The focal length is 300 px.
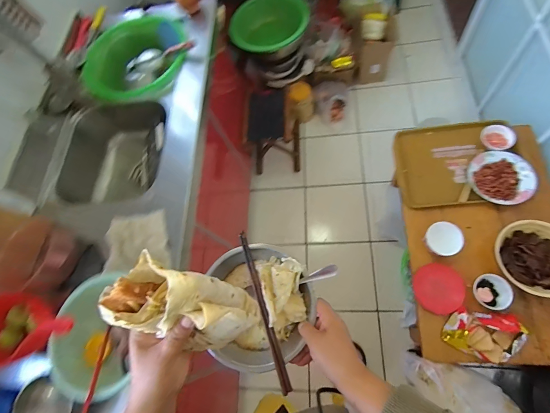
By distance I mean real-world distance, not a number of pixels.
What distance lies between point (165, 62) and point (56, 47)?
388 mm

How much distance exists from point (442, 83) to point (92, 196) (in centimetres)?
171.4

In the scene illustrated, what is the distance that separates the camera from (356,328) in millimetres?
1352

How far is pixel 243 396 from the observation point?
1382 mm

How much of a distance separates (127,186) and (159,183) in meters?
0.35

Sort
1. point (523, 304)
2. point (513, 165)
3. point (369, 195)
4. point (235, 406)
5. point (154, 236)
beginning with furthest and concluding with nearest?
point (369, 195) → point (235, 406) → point (513, 165) → point (523, 304) → point (154, 236)

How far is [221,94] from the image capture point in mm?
1432

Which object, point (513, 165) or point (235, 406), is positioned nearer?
point (513, 165)

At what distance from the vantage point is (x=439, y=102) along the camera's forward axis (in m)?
1.54

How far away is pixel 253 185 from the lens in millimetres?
1702

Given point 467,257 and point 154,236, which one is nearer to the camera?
point 154,236

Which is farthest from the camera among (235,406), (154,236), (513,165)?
(235,406)

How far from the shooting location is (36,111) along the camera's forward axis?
972mm

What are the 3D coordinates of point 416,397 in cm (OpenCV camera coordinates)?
(16.2, 21.7, 34.1)

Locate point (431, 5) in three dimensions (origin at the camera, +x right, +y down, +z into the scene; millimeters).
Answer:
(1003, -1281, 1798)

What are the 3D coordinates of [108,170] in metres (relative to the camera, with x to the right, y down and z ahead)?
(-0.606, -0.135, 1.111)

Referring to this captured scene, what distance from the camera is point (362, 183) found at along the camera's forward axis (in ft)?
5.10

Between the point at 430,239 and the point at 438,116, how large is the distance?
3.009 ft

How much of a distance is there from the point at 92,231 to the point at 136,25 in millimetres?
762

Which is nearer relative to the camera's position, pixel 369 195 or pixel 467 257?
pixel 467 257

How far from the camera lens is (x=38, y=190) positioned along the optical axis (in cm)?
92.6

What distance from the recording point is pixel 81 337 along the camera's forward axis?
676mm

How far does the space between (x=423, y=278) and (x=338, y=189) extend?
719 mm
